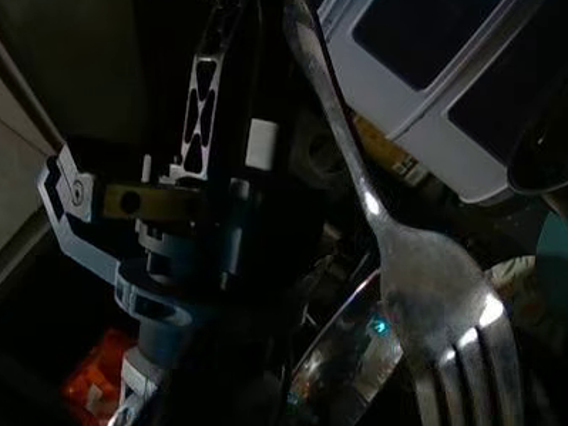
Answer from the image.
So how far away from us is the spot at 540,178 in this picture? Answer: 30.6 cm
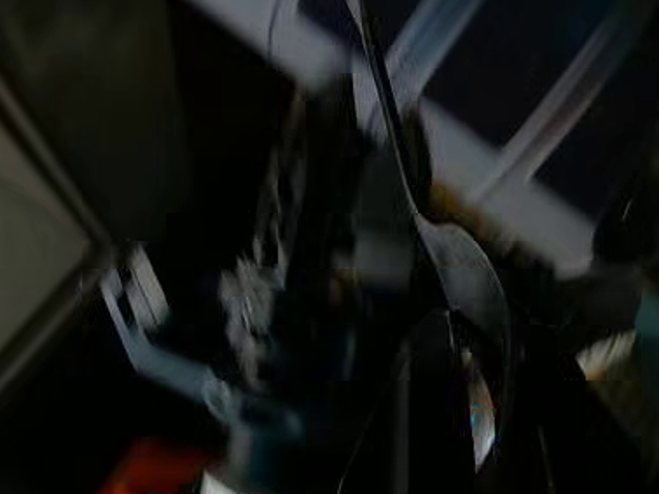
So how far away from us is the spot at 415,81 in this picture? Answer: 49.8 cm
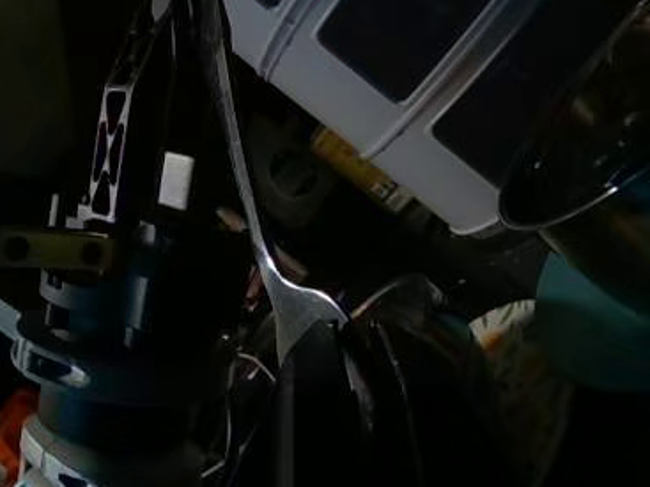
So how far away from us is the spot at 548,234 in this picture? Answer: 30.7 cm
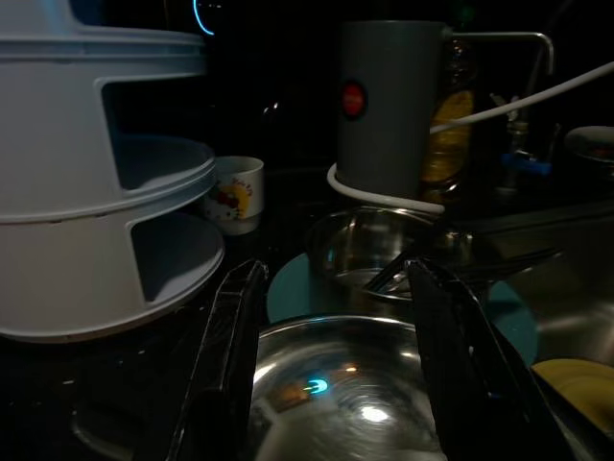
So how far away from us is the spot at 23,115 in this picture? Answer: 25.3 cm
